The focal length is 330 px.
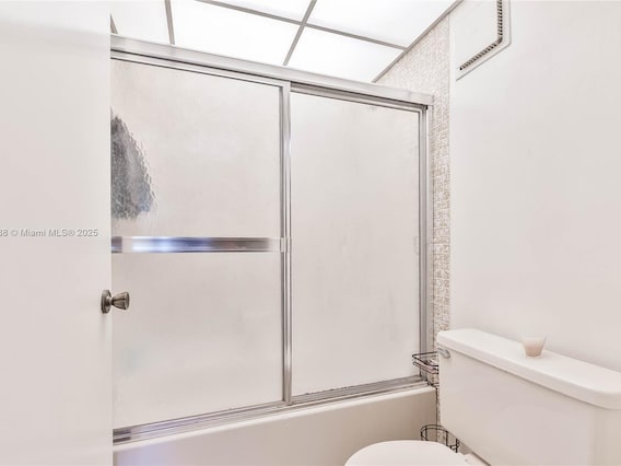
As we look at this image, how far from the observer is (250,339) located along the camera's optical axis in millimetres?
1335

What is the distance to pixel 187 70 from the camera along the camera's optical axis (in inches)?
48.7

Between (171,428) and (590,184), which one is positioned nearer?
(590,184)

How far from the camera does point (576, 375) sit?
2.70 feet

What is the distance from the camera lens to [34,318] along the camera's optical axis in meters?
0.46

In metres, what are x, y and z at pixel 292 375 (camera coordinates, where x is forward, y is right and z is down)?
(1.39, -0.08, 0.60)

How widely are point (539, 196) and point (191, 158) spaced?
1210 mm

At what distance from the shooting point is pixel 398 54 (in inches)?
68.3

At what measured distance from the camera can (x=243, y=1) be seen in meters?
1.35

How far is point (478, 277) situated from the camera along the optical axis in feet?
4.32

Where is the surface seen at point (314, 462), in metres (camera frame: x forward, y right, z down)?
(1.30, 0.01, 0.90)

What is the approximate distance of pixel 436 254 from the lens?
5.16 ft

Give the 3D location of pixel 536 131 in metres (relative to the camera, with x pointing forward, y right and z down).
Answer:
(1.08, 0.73, -0.33)

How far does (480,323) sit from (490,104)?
0.84 m

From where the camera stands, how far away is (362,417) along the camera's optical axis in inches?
54.5

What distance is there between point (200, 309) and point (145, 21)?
4.15ft

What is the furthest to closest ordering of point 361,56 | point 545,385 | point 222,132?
point 361,56 → point 222,132 → point 545,385

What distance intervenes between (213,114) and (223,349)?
92 centimetres

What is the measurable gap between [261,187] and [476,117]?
2.95 ft

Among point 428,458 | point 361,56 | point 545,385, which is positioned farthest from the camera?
point 361,56

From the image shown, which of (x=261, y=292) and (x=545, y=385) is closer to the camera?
(x=545, y=385)

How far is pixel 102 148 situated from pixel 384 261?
119 cm

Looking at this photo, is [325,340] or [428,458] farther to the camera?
[325,340]
